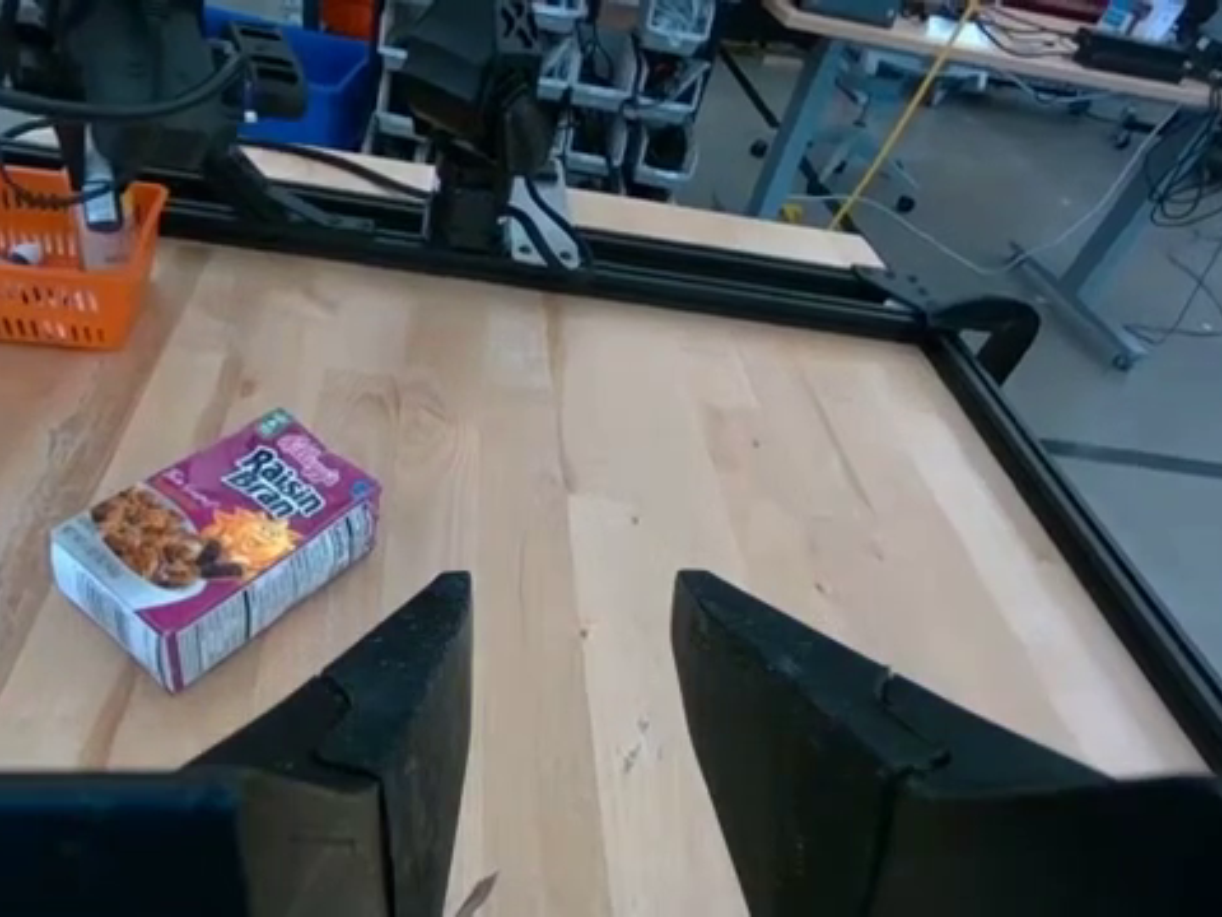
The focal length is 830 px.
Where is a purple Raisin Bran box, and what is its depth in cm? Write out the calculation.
Location: (194, 556)
Edge pixels: (99, 622), (329, 454)
Apparent size = sqrt((329 - 99)**2 + (622 - 454)**2) = 285 px
Actual size ~ 11.8 cm
Distance = focal length * actual size / apparent size = 830 * 11.8 / 285 = 34.4 cm
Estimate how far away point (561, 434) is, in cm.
48.5
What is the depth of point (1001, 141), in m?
3.867
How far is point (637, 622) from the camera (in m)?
0.390
